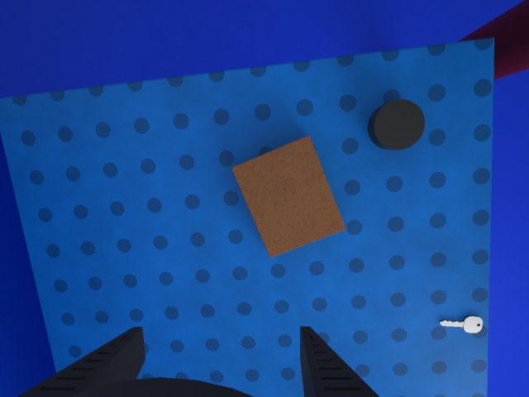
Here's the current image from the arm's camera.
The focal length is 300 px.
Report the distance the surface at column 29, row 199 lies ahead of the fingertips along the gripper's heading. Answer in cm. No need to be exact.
28 cm
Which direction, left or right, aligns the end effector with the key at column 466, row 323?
right
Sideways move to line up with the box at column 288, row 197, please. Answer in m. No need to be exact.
right 0.04 m
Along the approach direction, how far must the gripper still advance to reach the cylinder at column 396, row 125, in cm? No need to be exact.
23 cm
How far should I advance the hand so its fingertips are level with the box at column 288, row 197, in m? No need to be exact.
0.23 m
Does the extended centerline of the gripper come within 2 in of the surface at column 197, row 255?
no
